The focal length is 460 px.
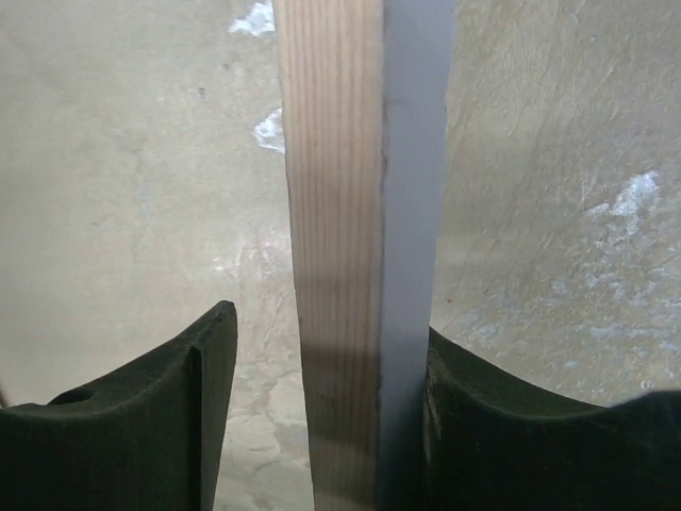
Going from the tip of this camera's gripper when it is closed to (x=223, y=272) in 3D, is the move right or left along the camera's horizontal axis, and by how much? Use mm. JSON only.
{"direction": "left", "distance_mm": 43}

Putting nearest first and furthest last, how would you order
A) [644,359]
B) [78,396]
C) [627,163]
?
[78,396] → [627,163] → [644,359]

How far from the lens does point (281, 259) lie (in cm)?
19.7

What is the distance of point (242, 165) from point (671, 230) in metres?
0.149

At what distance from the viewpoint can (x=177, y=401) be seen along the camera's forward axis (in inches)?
3.24

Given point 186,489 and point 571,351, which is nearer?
point 186,489

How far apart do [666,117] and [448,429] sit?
4.63 inches

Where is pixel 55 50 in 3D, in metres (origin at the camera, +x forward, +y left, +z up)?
(0.180, 0.115, 0.083)

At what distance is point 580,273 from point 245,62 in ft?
0.455

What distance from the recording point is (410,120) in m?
0.070

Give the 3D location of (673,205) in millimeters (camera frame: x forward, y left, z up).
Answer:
(147, -102, 15)

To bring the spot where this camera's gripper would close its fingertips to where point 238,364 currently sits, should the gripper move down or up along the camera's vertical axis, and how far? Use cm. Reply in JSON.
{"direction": "down", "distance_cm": 3.8}

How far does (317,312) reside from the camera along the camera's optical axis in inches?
3.50

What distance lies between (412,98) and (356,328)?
0.040 m

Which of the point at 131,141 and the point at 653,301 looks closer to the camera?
the point at 653,301

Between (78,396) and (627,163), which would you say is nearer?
(78,396)

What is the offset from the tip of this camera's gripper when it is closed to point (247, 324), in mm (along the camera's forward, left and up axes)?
(71, 35, -15)

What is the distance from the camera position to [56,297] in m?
0.251

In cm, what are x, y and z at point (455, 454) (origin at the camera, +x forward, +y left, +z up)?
(7.5, -1.8, -3.2)

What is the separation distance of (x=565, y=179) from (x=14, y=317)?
0.306 m

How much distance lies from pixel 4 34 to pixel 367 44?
0.639 feet

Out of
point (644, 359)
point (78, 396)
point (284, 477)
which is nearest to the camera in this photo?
point (78, 396)

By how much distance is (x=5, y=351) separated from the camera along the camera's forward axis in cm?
29.2

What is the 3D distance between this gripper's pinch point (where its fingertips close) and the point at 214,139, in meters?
0.080

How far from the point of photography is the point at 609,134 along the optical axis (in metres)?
0.143

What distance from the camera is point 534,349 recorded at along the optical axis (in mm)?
184

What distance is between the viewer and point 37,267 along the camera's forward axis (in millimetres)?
244
